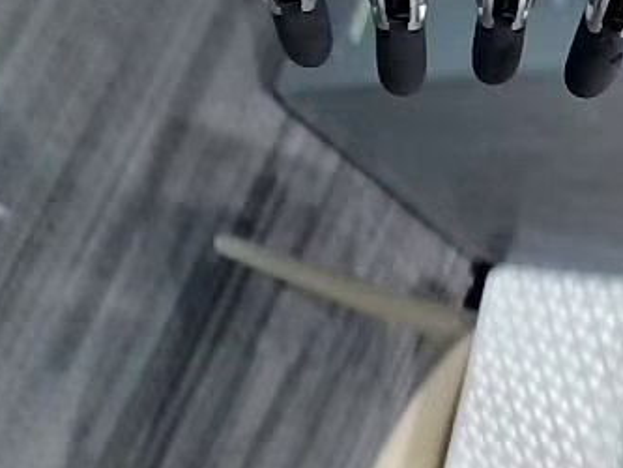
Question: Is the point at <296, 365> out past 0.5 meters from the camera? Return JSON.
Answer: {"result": true}

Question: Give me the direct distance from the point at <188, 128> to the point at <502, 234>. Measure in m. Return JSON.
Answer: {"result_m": 0.473}

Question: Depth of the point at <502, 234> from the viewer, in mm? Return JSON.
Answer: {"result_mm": 854}

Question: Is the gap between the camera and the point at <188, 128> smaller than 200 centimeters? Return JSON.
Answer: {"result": true}

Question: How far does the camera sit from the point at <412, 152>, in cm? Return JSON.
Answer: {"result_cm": 72.7}

